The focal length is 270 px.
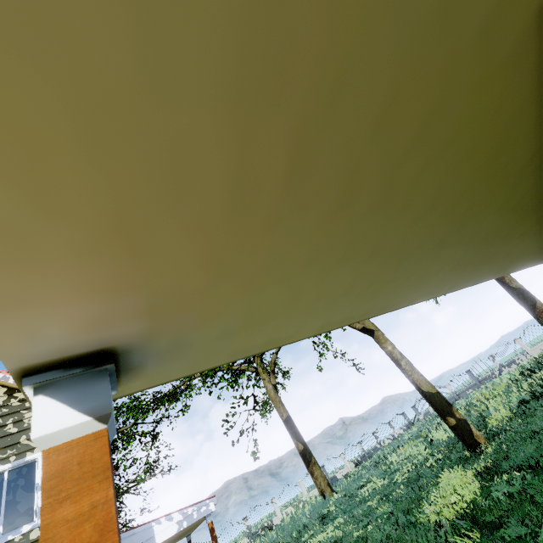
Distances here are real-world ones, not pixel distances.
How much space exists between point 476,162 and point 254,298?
3.08 feet

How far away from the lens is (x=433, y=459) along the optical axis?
13.6 metres

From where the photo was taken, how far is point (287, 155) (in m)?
0.60

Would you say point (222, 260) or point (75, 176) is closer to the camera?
point (75, 176)

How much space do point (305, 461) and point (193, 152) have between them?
89.9 ft

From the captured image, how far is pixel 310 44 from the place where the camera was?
46 centimetres

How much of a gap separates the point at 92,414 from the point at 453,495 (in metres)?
10.6

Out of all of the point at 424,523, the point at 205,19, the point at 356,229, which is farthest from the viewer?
the point at 424,523

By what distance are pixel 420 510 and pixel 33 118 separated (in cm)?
1120

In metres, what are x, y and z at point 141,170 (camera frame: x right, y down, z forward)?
(-0.23, -0.18, 0.48)

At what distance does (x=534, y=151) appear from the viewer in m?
1.14

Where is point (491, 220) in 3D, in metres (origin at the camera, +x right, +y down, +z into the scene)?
(1.21, -0.28, 1.49)

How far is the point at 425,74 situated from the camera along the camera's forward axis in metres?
0.61

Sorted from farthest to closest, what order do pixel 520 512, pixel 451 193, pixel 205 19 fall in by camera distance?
1. pixel 520 512
2. pixel 451 193
3. pixel 205 19

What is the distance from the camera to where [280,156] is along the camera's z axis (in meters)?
0.59

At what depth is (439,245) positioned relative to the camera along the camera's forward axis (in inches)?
55.1

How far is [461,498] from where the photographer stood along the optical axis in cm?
687

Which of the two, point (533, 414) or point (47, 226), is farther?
point (533, 414)

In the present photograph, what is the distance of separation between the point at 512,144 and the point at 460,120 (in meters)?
0.44

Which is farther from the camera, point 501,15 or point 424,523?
point 424,523

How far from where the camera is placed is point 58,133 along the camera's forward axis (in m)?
0.39

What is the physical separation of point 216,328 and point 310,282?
0.39 metres

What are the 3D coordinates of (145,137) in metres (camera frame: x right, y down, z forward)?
(-0.21, -0.22, 0.45)
